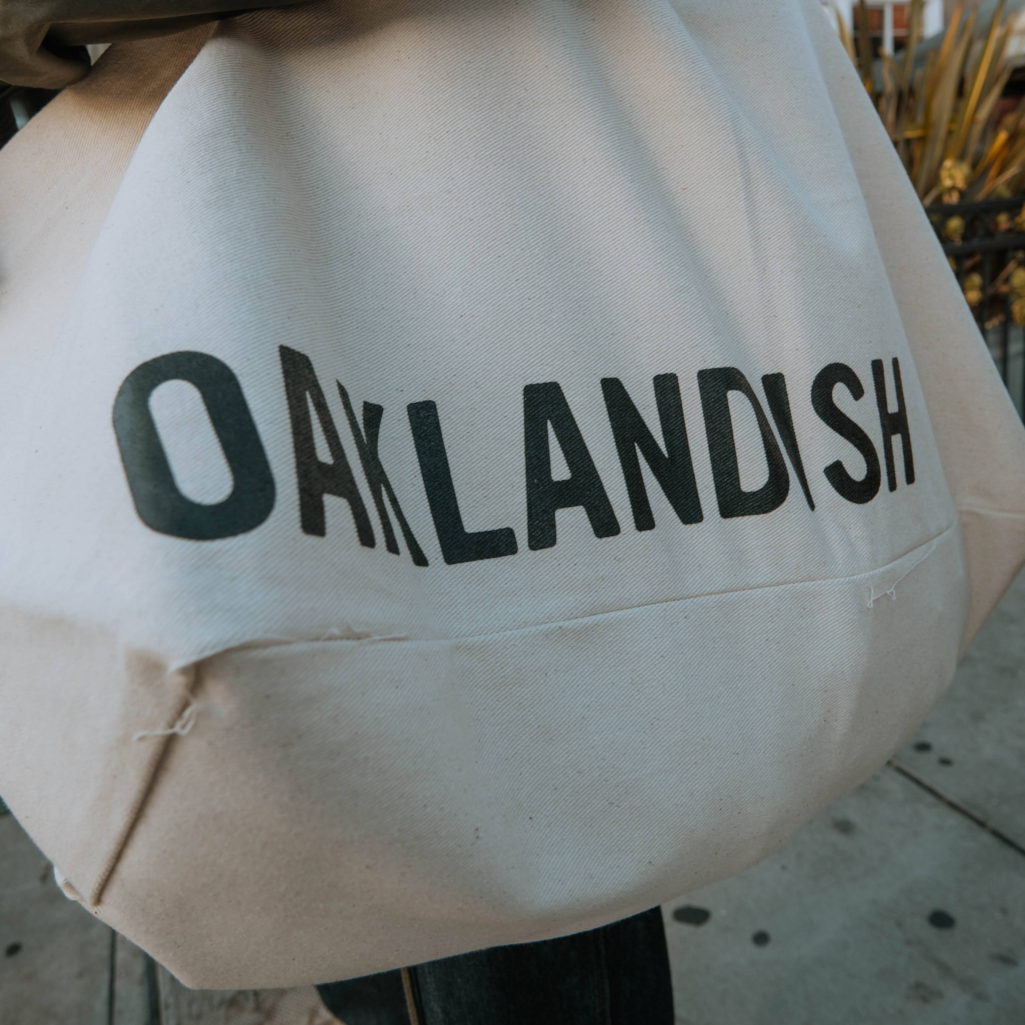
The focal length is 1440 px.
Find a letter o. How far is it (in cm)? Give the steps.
Location: (157, 466)
Opposite edges: (155, 360), (229, 536)
Apparent span = √((229 - 155)² + (536 - 360)²) = 191 px
Physical span ≈ 7.1 cm
Distance from the camera = focal length · physical span / apparent span = 1440 · 7.1 / 191 = 53.5 cm
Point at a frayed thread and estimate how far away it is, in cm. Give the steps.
Location: (894, 586)
Opposite edges: (868, 607), (936, 544)
Apparent span = √((936 - 868)² + (607 - 544)²) = 93 px
Physical span ≈ 4.3 cm
Distance from the camera = focal length · physical span / apparent span = 1440 · 4.3 / 93 = 66.6 cm
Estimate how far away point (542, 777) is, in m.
0.596
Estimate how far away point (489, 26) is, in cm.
62.8
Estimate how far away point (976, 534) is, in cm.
78.6
